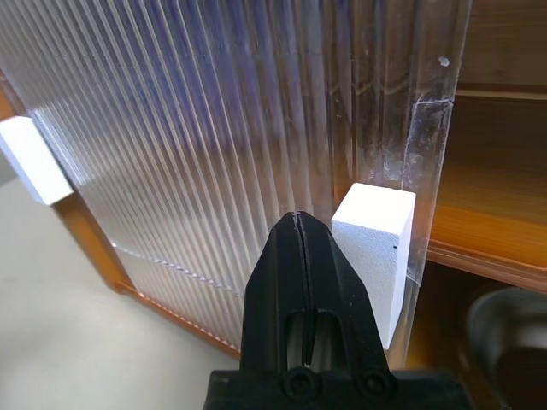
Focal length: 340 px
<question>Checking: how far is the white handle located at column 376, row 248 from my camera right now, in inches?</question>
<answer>About 4.0 in.</answer>
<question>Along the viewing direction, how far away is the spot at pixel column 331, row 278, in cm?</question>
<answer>About 7.7 cm.</answer>
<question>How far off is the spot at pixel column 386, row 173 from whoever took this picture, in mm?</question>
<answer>About 117 mm.</answer>
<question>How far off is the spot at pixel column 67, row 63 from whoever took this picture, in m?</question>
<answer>About 0.203 m.</answer>
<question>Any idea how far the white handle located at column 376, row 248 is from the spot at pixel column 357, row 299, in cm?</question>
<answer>About 3.4 cm.</answer>
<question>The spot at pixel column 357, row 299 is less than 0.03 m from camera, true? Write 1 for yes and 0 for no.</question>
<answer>0</answer>
